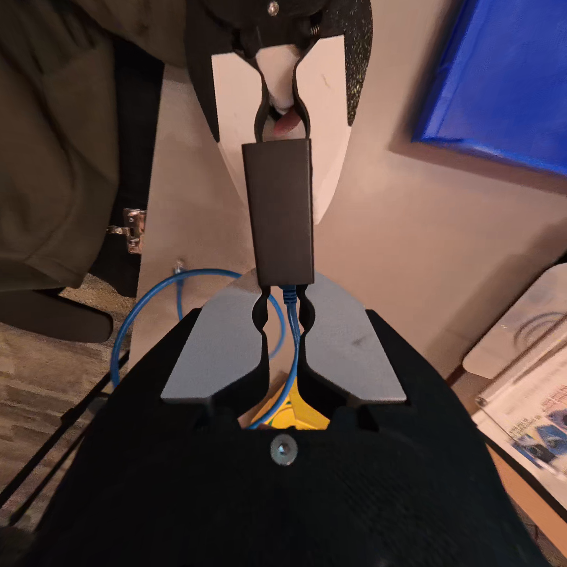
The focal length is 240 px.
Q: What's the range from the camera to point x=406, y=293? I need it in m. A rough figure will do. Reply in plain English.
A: Point x=406, y=293 sits about 0.38 m away.
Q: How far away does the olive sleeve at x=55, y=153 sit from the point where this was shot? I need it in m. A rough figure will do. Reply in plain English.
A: Somewhere near 0.26 m.
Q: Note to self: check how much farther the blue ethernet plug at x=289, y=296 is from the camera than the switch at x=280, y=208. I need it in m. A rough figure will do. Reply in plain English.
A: It's 0.04 m deeper.
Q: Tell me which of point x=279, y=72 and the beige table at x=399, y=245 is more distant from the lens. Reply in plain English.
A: The more distant is the beige table at x=399, y=245.
